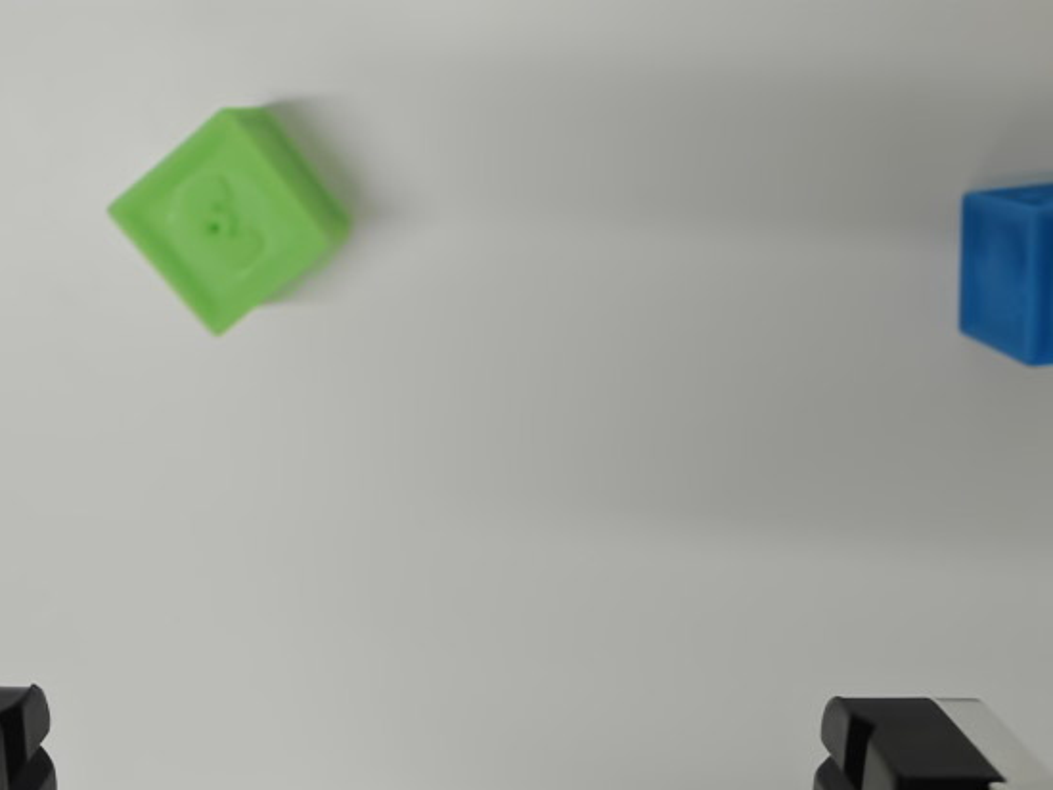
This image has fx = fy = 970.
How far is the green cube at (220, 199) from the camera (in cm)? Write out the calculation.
Physical size ≈ 5.8 cm
Opposite edges: (176, 147), (294, 285)
Apparent size = √((294 − 176)² + (285 − 147)²) = 182 px
Distance from the camera = focal length × physical size ÷ apparent size = 970 × 5.8 ÷ 182 = 30.9 cm
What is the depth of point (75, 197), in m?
0.379
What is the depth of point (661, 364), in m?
0.391
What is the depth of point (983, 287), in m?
0.358
